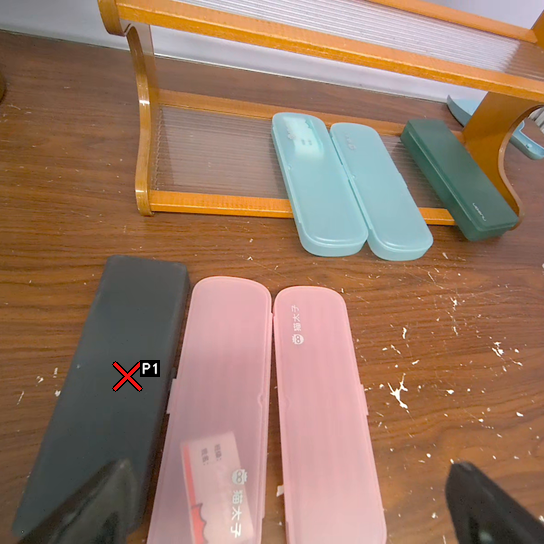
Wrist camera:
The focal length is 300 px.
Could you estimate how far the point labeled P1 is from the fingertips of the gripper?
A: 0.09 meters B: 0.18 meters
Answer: B: 0.18 meters
